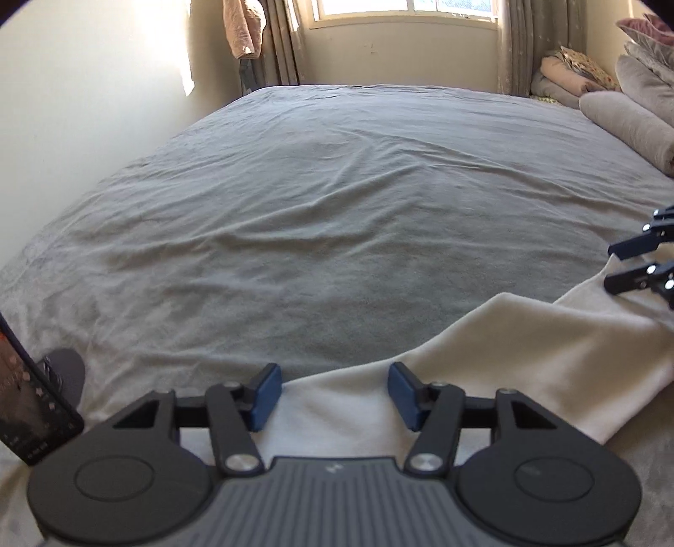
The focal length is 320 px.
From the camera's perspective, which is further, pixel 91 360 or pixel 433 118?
pixel 433 118

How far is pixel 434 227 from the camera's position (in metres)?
0.253

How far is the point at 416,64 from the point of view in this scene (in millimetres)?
1744

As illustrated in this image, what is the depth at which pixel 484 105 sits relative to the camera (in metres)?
0.740

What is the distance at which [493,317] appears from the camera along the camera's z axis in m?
0.151

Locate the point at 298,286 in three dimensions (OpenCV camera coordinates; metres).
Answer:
(-0.025, -0.007, 0.216)

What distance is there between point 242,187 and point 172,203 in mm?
97

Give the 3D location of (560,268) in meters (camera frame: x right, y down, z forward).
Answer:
(0.178, -0.023, 0.203)

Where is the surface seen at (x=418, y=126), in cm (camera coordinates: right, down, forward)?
(15.9, -32.6, 52.4)

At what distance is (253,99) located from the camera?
1023 millimetres

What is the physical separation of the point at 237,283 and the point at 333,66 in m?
2.347

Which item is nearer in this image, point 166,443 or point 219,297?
point 166,443

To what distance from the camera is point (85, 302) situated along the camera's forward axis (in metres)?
0.235

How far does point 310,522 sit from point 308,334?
0.141 meters

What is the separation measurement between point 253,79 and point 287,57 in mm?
297

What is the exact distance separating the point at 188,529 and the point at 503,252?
253 millimetres

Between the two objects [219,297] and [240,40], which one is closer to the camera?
[219,297]

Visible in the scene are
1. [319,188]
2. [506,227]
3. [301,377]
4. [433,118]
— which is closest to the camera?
[301,377]

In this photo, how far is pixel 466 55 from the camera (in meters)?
1.602

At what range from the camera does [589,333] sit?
128 millimetres

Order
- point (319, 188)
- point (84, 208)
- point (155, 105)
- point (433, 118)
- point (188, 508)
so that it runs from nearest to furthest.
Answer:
point (188, 508) → point (319, 188) → point (84, 208) → point (433, 118) → point (155, 105)

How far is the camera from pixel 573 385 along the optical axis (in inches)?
4.64

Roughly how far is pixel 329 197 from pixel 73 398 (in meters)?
0.293
